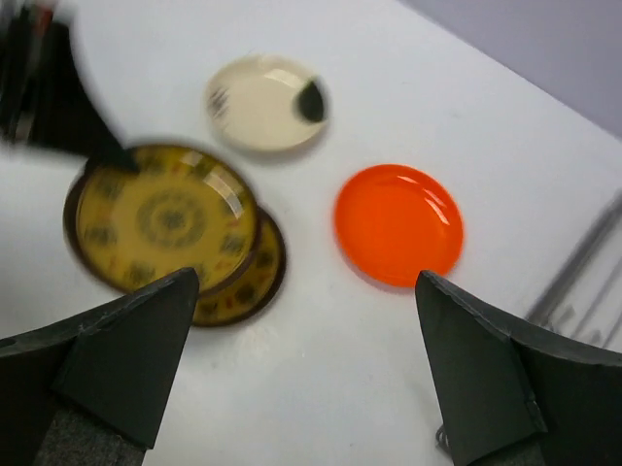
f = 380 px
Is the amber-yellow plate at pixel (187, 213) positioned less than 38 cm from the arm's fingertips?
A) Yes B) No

A)

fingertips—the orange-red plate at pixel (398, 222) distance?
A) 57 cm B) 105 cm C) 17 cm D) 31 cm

D)

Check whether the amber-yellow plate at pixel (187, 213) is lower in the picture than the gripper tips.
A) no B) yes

A)

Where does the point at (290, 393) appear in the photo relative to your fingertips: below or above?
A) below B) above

A)

